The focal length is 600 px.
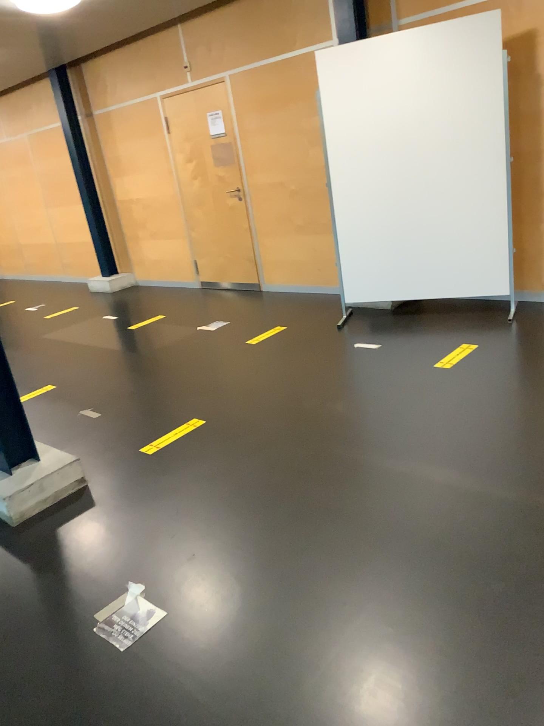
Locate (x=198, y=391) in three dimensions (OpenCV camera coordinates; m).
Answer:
(-0.46, 0.23, 3.85)

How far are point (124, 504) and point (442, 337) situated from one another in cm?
242

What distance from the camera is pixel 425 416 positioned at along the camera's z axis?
9.92 feet

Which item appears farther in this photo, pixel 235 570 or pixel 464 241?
pixel 464 241

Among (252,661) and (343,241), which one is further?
(343,241)

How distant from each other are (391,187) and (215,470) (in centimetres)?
253

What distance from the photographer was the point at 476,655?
1.64 m

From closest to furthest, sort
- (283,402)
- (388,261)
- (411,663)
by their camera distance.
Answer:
(411,663)
(283,402)
(388,261)

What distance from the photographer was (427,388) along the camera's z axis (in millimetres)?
3334

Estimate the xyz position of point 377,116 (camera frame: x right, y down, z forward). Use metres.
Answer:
(0.73, -1.64, 4.14)

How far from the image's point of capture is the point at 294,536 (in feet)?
7.47

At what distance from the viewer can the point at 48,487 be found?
9.05 feet

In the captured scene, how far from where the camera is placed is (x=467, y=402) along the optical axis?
3094 millimetres

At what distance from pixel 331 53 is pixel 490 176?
4.45 feet

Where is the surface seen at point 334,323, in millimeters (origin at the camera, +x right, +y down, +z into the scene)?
(508, -253, 4797)

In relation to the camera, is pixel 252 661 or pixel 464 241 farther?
pixel 464 241

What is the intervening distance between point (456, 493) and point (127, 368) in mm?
2833

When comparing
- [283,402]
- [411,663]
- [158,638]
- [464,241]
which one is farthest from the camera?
[464,241]

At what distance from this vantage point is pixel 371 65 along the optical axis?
403 centimetres

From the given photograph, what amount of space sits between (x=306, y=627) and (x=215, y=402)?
75.6 inches

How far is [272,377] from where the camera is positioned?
153 inches

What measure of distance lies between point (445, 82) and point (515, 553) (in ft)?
10.2

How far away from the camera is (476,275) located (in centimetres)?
430
